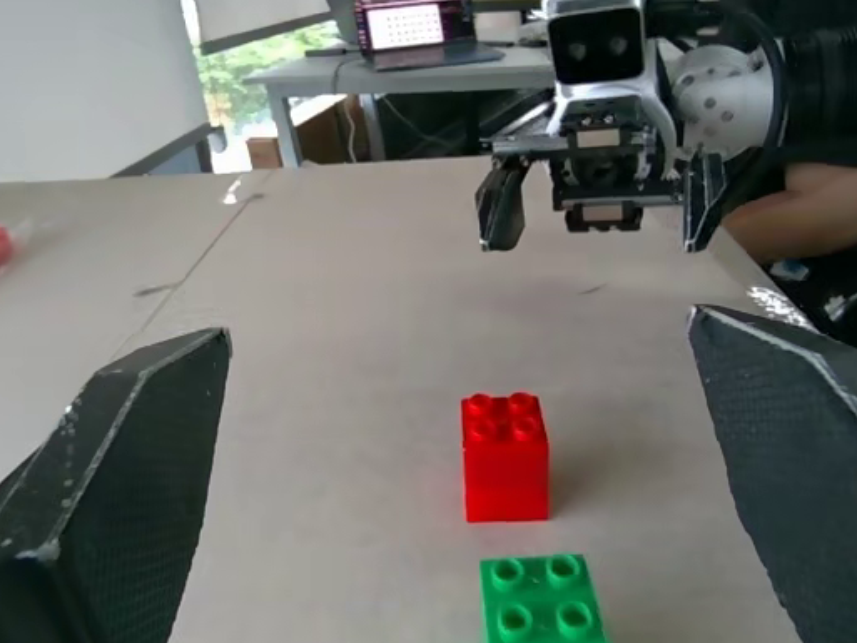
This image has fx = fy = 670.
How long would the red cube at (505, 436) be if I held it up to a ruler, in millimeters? 45
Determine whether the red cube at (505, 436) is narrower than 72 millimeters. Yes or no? Yes.
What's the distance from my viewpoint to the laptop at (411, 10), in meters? 1.370
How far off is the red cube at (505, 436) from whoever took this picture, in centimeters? 24.0
